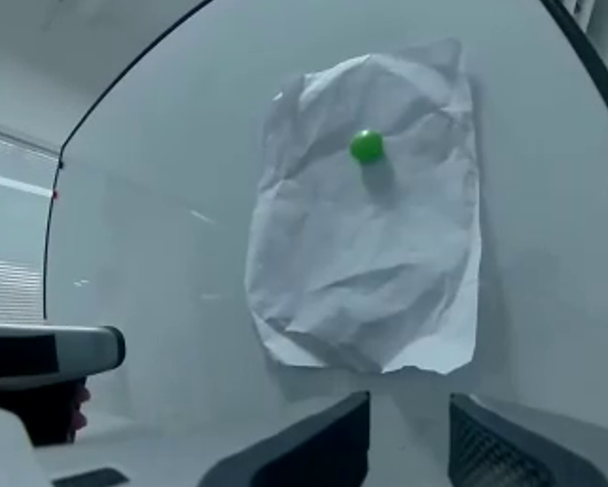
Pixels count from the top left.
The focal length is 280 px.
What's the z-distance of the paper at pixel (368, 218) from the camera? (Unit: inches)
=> It's about 9.1 inches away.
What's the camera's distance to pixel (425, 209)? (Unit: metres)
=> The camera is 0.205 metres from pixel (425, 209).
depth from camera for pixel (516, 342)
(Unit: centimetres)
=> It's about 15.5 centimetres away.
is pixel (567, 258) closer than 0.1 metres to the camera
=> no
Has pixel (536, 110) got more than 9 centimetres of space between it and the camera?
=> yes
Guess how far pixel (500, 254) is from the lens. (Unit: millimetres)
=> Pixel (500, 254) sits about 171 millimetres away.
